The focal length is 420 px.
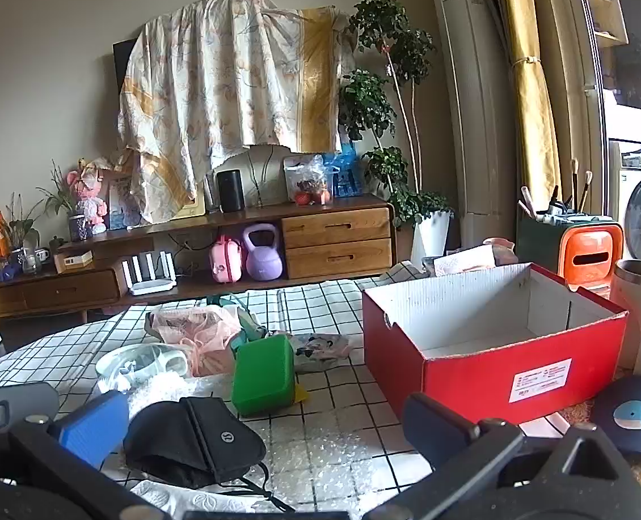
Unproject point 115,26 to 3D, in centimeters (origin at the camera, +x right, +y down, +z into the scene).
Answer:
(-107.4, -133.0, 187.9)

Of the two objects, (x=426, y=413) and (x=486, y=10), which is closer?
(x=426, y=413)

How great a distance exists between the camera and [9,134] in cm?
193.9

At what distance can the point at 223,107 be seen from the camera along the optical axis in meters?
1.969

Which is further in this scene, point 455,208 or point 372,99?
point 455,208

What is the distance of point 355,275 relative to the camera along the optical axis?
6.600 ft

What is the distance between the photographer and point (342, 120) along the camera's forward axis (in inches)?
78.62

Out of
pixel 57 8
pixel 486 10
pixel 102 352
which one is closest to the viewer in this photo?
pixel 102 352

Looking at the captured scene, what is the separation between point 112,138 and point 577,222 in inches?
85.01

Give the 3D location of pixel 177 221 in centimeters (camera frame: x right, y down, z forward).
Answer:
(-71.7, -20.1, 204.9)

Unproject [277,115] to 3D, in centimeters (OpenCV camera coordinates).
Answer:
(-19.3, -70.4, 196.3)

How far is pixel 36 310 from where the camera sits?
189.2cm

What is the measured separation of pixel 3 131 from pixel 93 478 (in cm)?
274.7

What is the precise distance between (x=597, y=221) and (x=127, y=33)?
7.510 ft

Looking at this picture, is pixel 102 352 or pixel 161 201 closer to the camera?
pixel 102 352

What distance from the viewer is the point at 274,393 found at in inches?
17.81

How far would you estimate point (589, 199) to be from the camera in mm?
1652

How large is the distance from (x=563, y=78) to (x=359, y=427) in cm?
183.1

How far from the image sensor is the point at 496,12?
5.300 ft

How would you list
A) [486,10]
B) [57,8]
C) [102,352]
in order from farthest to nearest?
[57,8] → [486,10] → [102,352]

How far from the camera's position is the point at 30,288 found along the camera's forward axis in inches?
72.83

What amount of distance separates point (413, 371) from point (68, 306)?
206.5 centimetres

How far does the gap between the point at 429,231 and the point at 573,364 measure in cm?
165.3
